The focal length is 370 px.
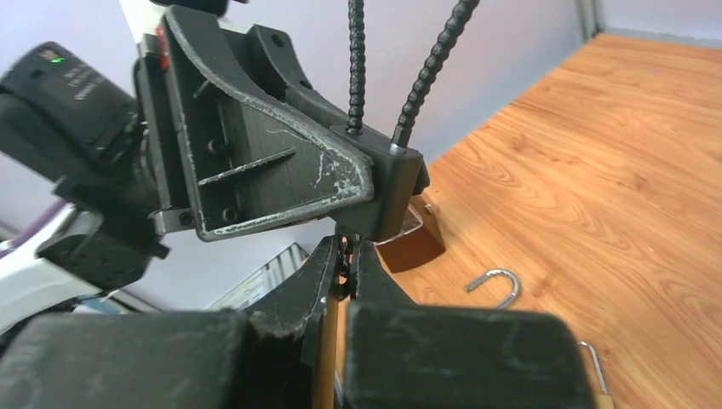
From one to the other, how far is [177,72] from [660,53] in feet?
2.34

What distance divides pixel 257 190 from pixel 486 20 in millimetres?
654

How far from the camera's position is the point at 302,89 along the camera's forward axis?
16.7 centimetres

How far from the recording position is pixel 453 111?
2.345 ft

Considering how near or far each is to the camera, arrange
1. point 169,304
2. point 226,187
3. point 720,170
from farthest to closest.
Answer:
point 169,304 > point 720,170 > point 226,187

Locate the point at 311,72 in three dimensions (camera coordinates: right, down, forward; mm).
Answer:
(-75, -213, 595)

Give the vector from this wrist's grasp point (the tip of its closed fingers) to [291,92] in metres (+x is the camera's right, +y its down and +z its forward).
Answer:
(-0.024, -0.068, 0.016)

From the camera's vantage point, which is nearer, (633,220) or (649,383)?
(649,383)

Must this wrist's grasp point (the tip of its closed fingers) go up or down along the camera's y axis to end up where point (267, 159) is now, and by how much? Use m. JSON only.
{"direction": "up", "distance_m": 0.034}

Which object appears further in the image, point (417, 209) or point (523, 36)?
point (523, 36)

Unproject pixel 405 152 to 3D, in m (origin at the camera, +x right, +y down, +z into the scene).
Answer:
(0.015, -0.016, 0.117)

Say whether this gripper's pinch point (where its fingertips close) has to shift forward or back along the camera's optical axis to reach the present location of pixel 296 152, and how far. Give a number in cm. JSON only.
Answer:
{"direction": "back", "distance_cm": 2.3}

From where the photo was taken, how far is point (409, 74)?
65.0 centimetres

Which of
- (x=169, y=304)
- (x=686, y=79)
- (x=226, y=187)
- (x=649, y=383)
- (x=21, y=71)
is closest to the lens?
(x=226, y=187)

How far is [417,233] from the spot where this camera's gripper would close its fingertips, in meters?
0.38

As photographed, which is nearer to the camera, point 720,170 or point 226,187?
point 226,187

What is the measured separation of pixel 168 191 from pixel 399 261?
0.43 m

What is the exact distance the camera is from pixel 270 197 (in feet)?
0.46

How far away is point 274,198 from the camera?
0.14 m

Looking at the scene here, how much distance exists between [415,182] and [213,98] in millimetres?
94

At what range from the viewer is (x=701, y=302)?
1.132 feet

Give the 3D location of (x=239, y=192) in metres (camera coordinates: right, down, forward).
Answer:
(-0.049, -0.004, 0.153)

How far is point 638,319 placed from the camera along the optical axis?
0.36m

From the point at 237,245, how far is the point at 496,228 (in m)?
0.48

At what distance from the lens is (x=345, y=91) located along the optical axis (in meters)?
0.63

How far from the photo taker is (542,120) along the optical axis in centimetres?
60.8

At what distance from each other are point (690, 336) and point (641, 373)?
0.06 meters
